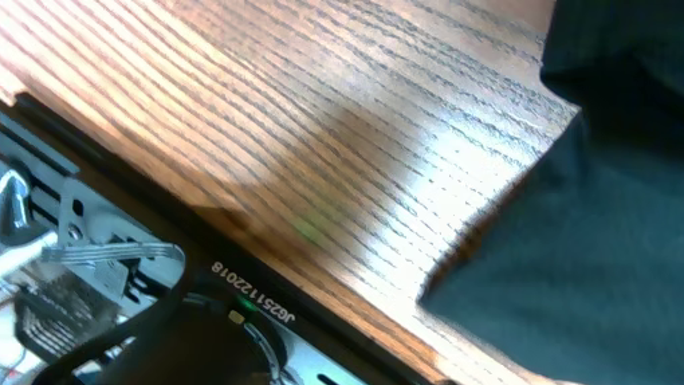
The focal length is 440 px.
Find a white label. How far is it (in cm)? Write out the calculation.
Location: (238, 282)
Edges: (213, 266), (291, 321)
Span in pixels = √((291 - 213)² + (321 - 266)²) = 95 px
Actual span ≈ 4.3 cm
Distance = focal length · actual span / span in pixels = 440 · 4.3 / 95 = 19.9 cm
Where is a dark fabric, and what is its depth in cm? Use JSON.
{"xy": [616, 286], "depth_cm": 16.1}
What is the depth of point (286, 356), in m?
0.213
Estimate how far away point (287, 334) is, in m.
0.203
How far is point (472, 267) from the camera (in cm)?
17.8
